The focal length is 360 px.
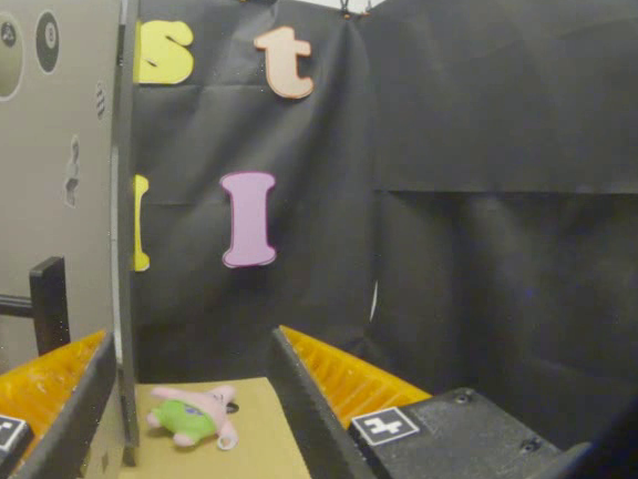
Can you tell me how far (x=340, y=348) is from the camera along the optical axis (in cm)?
135.4

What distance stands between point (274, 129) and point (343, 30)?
22.09 inches

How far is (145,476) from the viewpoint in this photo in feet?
1.642

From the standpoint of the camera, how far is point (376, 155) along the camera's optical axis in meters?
1.271

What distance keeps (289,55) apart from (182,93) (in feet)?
1.344

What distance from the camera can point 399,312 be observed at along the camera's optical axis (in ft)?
3.997

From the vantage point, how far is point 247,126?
3.527 feet

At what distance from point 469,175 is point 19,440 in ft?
3.416

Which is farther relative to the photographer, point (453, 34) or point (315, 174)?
point (315, 174)

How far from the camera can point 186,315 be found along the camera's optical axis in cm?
109.0

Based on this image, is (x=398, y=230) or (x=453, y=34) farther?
(x=398, y=230)

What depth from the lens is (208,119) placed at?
1.017 m

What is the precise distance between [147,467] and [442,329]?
0.882m

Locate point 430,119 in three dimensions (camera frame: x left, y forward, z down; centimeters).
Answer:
(-36.5, 101.7, -38.7)

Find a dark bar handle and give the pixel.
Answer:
[38,304]

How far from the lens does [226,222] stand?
1.093 metres

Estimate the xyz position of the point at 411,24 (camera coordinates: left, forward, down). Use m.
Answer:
(-0.380, 0.970, -0.748)
